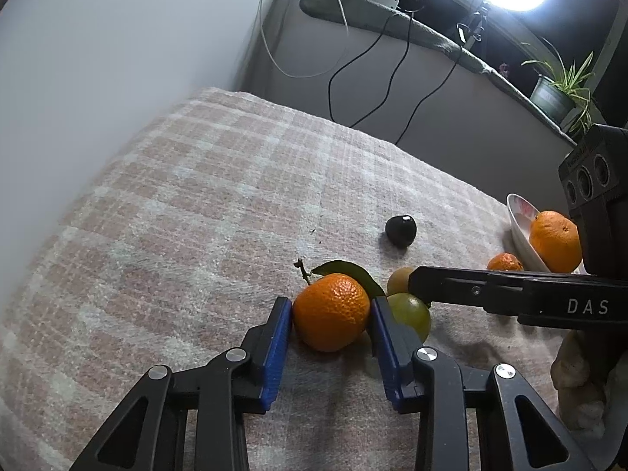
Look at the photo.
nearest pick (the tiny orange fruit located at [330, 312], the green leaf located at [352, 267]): tiny orange fruit
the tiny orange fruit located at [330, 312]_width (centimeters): 3.6
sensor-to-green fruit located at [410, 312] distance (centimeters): 12.8
